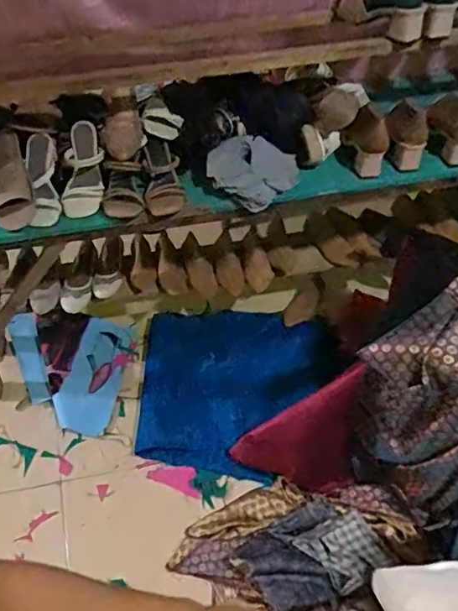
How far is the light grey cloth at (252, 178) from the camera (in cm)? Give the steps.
Opposite edges: (217, 145), (285, 192)
Actual size ≈ 18.2 cm
Apparent size = √((285 - 217)² + (192 - 145)²) = 83 px
Focal length ≈ 530 px
Distance = focal length × actual size / apparent size = 530 × 18.2 / 83 = 116.2 cm
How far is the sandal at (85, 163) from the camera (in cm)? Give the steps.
Opposite edges: (87, 120), (80, 218)
Actual size ≈ 21.5 cm
Apparent size = √((87 - 80)² + (218 - 120)²) = 98 px
Distance = focal length × actual size / apparent size = 530 × 21.5 / 98 = 116.3 cm
